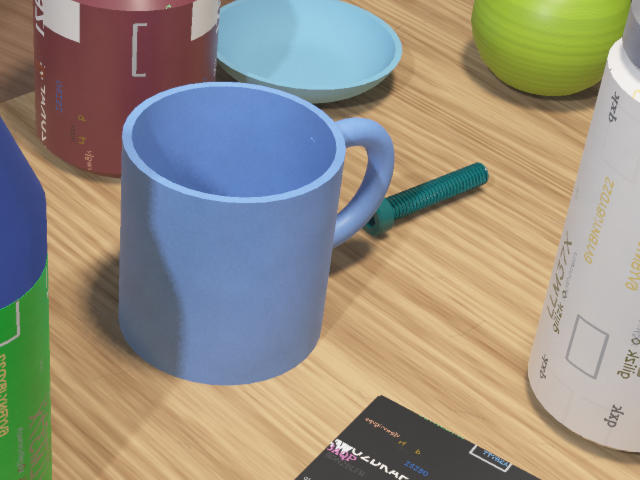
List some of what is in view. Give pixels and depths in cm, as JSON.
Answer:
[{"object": "bolt", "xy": [425, 196], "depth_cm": 53.8}]

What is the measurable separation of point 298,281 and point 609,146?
110 mm

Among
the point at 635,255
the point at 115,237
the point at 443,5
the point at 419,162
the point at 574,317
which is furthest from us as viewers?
the point at 443,5

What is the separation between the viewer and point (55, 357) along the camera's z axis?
1.498 feet

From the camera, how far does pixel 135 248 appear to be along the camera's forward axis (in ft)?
1.44

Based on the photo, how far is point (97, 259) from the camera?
502mm

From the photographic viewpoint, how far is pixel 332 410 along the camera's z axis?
0.45 m

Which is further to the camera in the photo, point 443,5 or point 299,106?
point 443,5

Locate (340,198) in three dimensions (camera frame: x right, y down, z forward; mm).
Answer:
(8, -17, 550)

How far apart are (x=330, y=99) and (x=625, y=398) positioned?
0.711ft

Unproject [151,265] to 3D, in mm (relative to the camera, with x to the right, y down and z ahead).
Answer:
(-54, 8, 434)

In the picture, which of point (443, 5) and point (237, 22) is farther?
point (443, 5)

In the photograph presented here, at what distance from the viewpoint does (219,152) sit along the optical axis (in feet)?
1.58

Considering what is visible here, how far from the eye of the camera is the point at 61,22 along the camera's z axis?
0.51 metres

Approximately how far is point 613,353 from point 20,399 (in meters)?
0.18

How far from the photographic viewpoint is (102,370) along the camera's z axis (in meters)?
0.45

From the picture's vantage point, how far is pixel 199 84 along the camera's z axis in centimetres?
46.4

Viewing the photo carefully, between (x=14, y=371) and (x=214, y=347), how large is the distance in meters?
0.11
